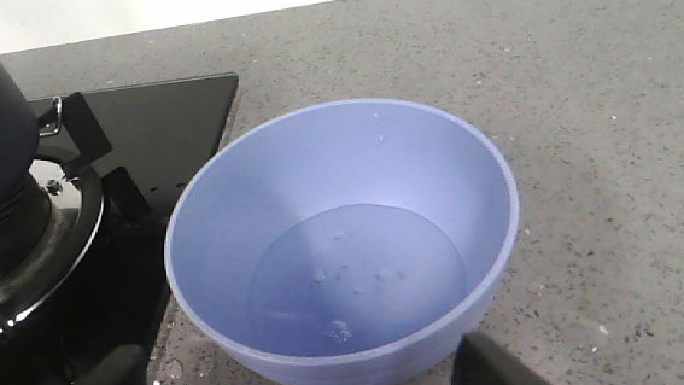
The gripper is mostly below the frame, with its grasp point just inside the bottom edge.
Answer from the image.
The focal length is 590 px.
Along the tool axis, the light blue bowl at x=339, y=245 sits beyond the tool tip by 19.0 cm.
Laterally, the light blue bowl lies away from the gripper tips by 2.2 cm right.
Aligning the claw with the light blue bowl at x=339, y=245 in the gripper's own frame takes 2.2 cm right and 5.1 cm down.
